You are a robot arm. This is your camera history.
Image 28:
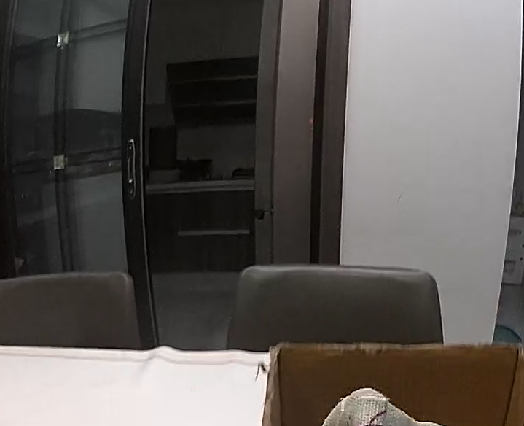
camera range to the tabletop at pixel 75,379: 0.63 m
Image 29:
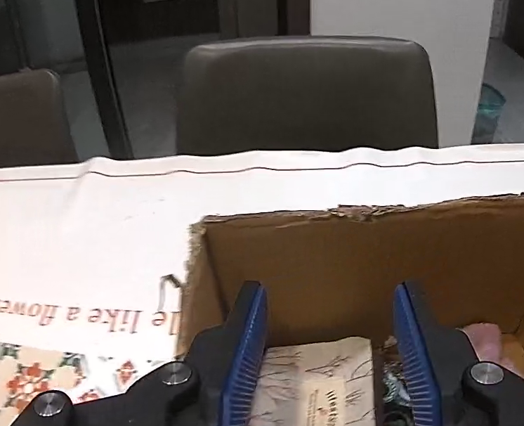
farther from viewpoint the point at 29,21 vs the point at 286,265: the point at 29,21
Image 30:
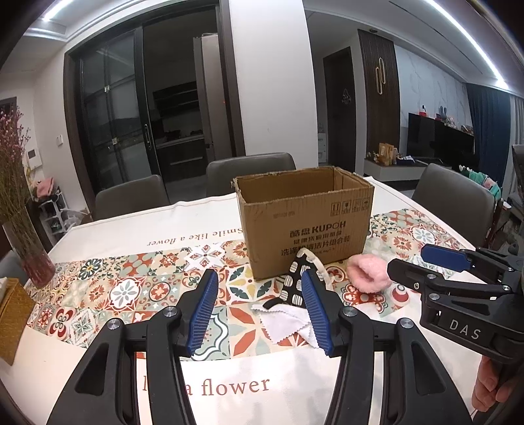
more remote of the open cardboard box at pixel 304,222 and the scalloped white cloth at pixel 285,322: the open cardboard box
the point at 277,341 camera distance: 0.25 m
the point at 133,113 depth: 1.23 m
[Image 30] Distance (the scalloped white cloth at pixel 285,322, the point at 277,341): 0.03 m
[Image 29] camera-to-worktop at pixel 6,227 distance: 0.48 m
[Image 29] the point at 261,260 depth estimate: 0.24 m
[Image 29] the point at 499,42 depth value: 2.97 m
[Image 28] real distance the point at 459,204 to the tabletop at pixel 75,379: 1.27 m
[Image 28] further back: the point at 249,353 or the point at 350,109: the point at 350,109
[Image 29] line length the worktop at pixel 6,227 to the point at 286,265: 0.42 m
